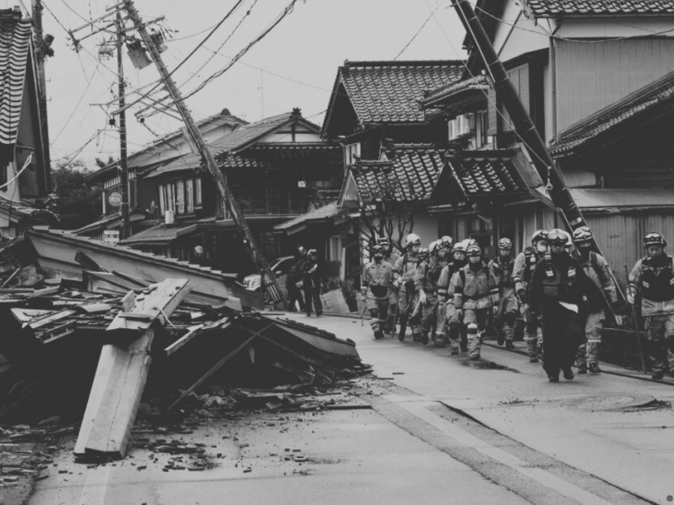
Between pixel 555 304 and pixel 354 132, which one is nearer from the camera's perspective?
pixel 555 304

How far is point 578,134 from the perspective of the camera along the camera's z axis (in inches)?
984

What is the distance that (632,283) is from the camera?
15330 mm

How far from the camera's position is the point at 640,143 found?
23.9 meters

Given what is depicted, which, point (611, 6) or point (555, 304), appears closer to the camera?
point (555, 304)

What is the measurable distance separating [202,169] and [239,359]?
38230 mm

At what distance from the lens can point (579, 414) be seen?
1178cm

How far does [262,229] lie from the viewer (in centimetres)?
5274

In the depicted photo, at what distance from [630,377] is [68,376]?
771 cm

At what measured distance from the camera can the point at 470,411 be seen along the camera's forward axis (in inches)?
477

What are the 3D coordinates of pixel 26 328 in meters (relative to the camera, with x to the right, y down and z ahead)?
(-3.43, 0.84, 12.02)

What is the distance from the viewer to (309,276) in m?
33.3

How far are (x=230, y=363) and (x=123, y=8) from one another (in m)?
20.1

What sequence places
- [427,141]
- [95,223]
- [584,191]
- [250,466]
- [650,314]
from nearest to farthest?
[250,466], [650,314], [584,191], [427,141], [95,223]

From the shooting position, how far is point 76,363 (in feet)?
41.8

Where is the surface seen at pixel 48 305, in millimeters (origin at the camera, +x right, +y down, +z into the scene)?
(-3475, 640, 13126)

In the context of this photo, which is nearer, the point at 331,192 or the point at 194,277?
the point at 194,277

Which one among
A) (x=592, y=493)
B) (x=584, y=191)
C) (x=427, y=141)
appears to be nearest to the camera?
(x=592, y=493)

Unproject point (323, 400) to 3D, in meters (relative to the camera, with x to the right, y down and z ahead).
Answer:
(-0.17, 1.84, 13.49)

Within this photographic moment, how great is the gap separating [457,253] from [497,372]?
130 inches

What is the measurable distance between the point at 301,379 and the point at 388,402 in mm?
1835

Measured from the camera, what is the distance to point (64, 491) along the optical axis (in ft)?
27.1

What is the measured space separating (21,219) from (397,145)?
12.8m
